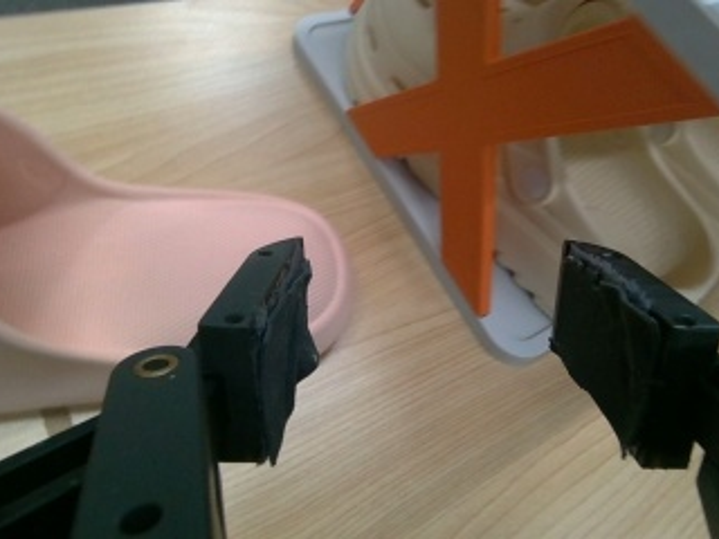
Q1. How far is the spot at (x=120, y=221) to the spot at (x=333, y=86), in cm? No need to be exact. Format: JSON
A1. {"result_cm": 15}

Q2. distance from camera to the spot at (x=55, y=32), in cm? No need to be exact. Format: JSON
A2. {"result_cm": 29}

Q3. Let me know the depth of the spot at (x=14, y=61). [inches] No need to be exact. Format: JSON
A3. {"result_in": 11}

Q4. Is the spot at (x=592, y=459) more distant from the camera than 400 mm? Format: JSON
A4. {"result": false}

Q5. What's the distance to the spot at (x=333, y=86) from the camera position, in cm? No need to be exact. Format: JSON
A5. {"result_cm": 30}

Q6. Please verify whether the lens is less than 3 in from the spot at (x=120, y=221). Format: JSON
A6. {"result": false}

